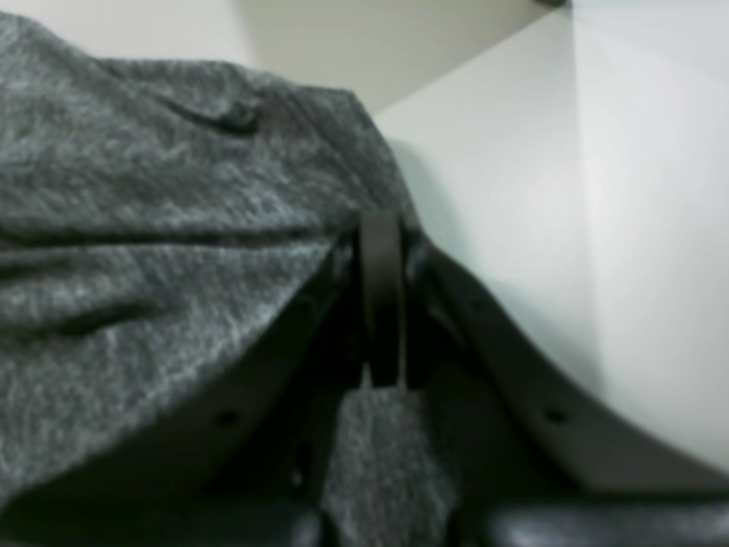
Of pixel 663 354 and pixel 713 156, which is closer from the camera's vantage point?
pixel 663 354

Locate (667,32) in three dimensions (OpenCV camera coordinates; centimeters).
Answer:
(18.0, -14.3, 23.2)

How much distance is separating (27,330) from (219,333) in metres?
0.054

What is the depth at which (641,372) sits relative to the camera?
14.1 centimetres

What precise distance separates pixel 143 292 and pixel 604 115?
21.1 centimetres

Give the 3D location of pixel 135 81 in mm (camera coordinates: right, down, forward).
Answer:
(-85, -72, 162)

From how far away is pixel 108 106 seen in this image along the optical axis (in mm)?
158

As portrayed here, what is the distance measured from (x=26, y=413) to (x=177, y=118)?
0.334 feet

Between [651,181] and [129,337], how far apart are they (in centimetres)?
21.5

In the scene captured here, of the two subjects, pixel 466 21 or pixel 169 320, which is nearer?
pixel 169 320

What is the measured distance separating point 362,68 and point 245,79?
0.198 feet

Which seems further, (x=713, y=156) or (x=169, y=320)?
(x=713, y=156)

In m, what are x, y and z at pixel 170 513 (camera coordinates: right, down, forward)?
(-0.018, 0.022, 0.040)

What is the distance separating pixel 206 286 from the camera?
5.25 inches

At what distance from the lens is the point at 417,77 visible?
192 millimetres

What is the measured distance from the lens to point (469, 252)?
0.511 feet

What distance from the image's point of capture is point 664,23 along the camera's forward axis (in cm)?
23.6

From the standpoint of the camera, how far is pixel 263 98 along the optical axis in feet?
0.506

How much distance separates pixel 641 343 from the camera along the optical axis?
0.477 feet

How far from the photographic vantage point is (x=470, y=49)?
20.5 centimetres
